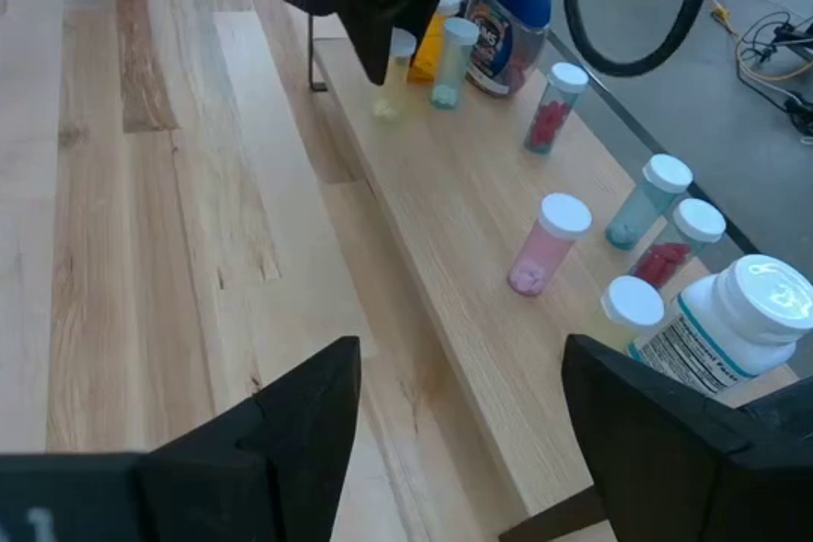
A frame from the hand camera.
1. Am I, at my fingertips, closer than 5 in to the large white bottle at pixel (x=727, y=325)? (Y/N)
N.
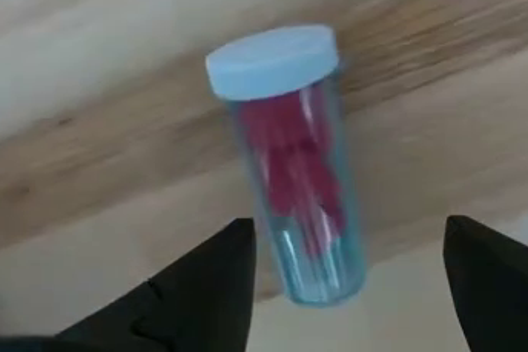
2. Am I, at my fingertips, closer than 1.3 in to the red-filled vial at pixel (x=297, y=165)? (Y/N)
Y.
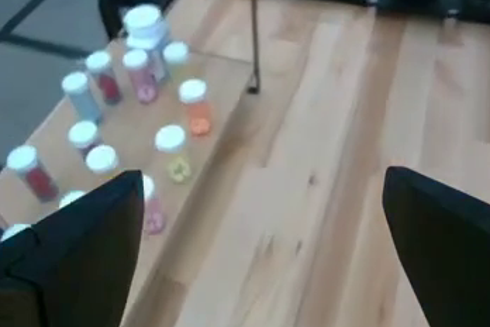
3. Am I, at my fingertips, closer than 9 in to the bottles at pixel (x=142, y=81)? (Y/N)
N.
